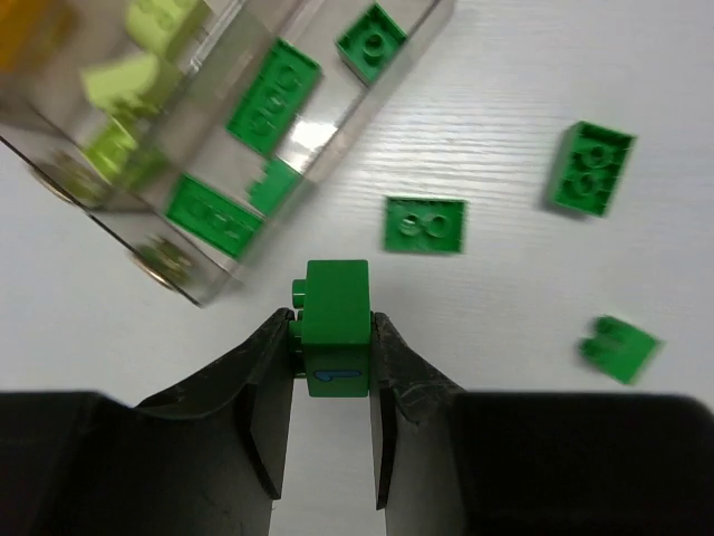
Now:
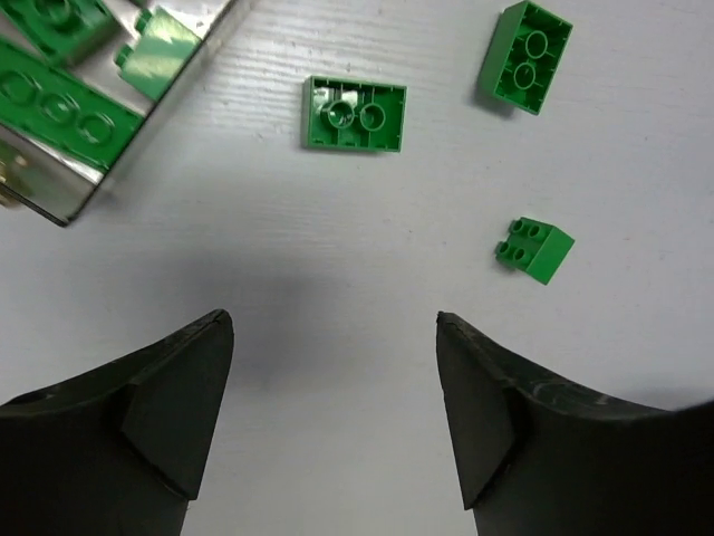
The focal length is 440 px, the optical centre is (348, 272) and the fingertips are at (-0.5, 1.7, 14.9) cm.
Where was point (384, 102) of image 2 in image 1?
[448, 213]
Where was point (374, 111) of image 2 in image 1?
[440, 220]
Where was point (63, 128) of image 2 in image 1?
[220, 234]
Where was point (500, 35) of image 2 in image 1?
[562, 150]
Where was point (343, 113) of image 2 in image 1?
[413, 223]
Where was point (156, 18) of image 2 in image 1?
[276, 164]
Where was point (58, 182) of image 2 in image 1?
[202, 275]
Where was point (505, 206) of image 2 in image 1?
[583, 302]
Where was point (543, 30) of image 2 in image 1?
[605, 143]
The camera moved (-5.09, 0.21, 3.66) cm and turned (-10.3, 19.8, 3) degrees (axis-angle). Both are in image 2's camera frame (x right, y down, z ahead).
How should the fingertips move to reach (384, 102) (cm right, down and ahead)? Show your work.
Match in image 1: (448, 213)
Lens distortion: small
Without the rotation = (448, 213) rotated by (10.3, -19.8, -3) degrees = (289, 129)
Parallax in x = 289 - 384 = -95 px
Pixels from centre = 289 - 348 = -59 px
Depth = (focal length * move right - pixels from centre * move ahead) / parallax = (440 * (-5.09) - (-59) * 3.66) / (-95) = (-2239.6 - (-215.94)) / (-95) = -2023.66 / (-95) = 21.3 cm
Right of the camera = (x - centre x) * depth / focal length = (384 - 348) * 21.3 / 440 = 1.7 cm
Down from the camera = (y - centre y) * depth / focal length = (102 - 272) * 21.3 / 440 = -8.2 cm
Offset = (right, down, depth) - fingertips = (1.7, -8.2, 21.3) - (-0.5, 1.7, 14.9) = (2.2, -9.9, 6.4) cm
Is that point where the fingertips would close? no
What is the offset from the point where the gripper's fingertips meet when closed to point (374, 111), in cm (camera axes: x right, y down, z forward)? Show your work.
Match in image 1: (440, 220)
Lens distortion: small
Without the rotation = (440, 220) rotated by (10.3, -19.8, -3) degrees = (281, 137)
Parallax in x = 281 - 374 = -93 px
Pixels from centre = 281 - 348 = -67 px
Depth = (focal length * move right - pixels from centre * move ahead) / parallax = (440 * (-5.09) - (-67) * 3.66) / (-93) = (-2239.6 - (-245.22)) / (-93) = -1994.38 / (-93) = 21.4 cm
Right of the camera = (x - centre x) * depth / focal length = (374 - 348) * 21.4 / 440 = 1.3 cm
Down from the camera = (y - centre y) * depth / focal length = (111 - 272) * 21.4 / 440 = -7.8 cm
Offset = (right, down, depth) - fingertips = (1.3, -7.8, 21.4) - (-0.5, 1.7, 14.9) = (1.8, -9.5, 6.5) cm
Is that point where the fingertips would close? no
